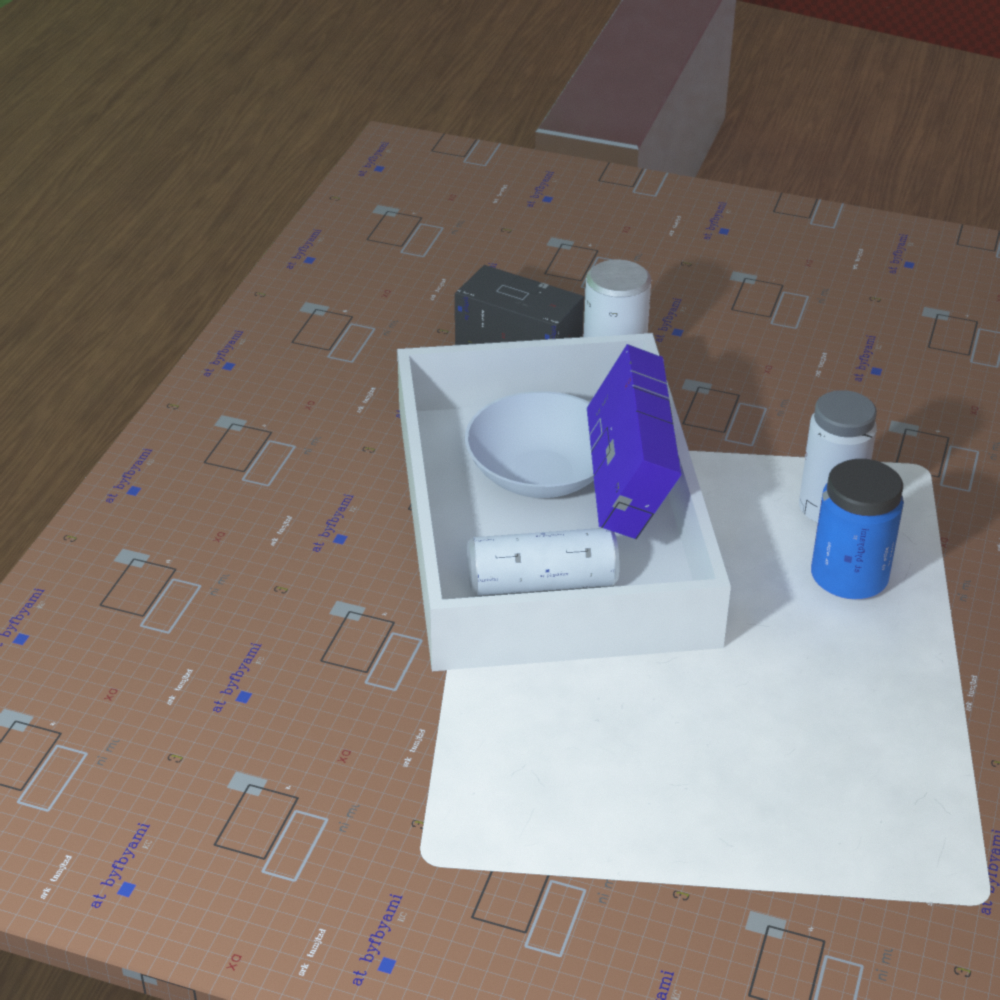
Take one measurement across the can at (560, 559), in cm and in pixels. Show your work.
Actual span ≈ 13.5 cm
Endpoints: (468, 566), (618, 555)
Span in pixels = sqrt((618 - 468)^2 + (566 - 555)^2) = 150 px
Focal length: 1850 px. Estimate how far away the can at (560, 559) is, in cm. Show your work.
Depth = focal length * actual span / span in pixels = 1850 * 13.5 / 150 = 166.5 cm
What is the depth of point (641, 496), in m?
1.657
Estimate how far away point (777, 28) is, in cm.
401.5
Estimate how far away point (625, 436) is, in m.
1.688
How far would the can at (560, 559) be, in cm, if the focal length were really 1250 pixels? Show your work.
Depth = focal length * actual span / span in pixels = 1250 * 13.5 / 150 = 112.5 cm
